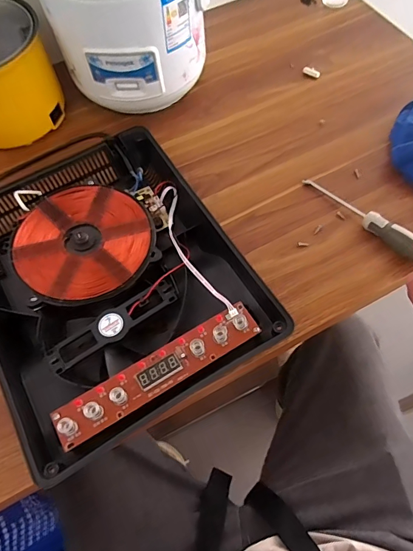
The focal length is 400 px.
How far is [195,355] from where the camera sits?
38.3 centimetres

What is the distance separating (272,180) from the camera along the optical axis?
550mm

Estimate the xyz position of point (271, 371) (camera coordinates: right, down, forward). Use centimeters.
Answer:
(18.8, 27.9, 113.0)

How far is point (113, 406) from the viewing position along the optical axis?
14.49 inches

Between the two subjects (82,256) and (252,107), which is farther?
(252,107)

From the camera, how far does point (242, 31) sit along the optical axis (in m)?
0.754

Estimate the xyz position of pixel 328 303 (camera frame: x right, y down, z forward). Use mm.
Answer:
(144, 33, 458)

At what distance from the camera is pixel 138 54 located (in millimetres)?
520

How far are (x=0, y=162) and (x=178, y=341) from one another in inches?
16.66

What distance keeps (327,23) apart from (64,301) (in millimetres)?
668

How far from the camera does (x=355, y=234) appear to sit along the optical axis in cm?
48.7

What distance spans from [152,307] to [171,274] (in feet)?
0.134

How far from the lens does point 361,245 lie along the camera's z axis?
47.9 centimetres

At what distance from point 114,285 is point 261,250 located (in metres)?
0.189

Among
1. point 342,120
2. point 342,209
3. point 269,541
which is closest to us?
point 269,541

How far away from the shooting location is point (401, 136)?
1.788 feet

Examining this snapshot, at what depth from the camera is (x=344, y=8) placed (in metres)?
0.736

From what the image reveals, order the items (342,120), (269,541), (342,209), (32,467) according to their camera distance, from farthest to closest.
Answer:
(342,120)
(342,209)
(269,541)
(32,467)

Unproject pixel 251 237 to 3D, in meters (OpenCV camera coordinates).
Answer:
(0.058, -0.049, 0.512)

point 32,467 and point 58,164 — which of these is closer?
point 32,467

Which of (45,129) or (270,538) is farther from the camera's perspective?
(45,129)

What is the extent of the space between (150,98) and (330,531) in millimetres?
609

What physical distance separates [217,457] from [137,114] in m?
0.889
